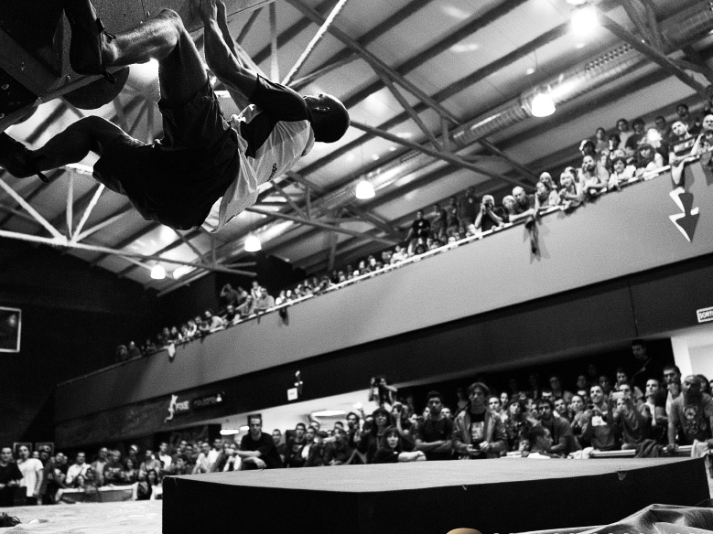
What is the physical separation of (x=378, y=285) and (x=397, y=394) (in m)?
1.98

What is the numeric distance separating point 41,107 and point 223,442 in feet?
22.9

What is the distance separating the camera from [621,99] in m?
11.2

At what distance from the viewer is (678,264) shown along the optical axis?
8.28 meters

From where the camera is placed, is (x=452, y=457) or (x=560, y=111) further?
(x=560, y=111)

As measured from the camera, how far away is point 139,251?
18924 millimetres

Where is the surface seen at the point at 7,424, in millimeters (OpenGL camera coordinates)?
(-9152, -4148, -18175)

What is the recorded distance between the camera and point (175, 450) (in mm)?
13873

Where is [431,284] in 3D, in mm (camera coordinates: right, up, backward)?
(1217, -289, -11009)

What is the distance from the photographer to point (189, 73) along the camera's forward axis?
2317 mm

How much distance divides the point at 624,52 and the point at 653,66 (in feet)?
4.28

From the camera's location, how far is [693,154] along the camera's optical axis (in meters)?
8.07

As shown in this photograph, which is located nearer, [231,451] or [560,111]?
[231,451]

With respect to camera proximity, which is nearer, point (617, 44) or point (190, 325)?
point (617, 44)

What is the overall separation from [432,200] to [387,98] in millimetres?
3549

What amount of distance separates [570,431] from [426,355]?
3.97 meters

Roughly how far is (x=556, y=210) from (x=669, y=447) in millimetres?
4087

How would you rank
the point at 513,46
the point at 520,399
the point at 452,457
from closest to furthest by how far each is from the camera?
1. the point at 452,457
2. the point at 520,399
3. the point at 513,46

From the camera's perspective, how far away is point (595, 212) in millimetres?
8979

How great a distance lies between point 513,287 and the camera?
986 cm

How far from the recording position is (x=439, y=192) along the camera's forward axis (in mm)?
14826

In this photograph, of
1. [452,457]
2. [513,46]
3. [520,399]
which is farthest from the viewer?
[513,46]

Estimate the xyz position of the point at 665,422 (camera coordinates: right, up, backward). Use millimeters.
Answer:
(3054, -1540, -6649)
